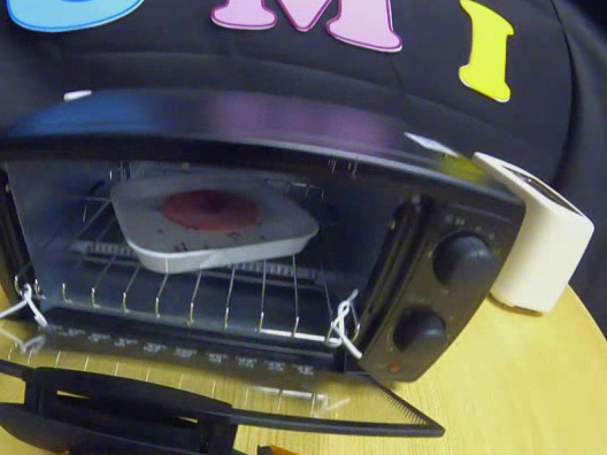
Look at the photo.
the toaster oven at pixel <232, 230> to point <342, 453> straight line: 199 mm.
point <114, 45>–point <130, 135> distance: 579 mm.
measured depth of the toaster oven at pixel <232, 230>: 279 mm.
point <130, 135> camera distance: 175 mm.
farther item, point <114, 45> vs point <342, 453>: Point <114, 45>.
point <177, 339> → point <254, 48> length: 633 mm.
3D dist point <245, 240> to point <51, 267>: 150 mm.
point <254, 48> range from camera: 643 mm.
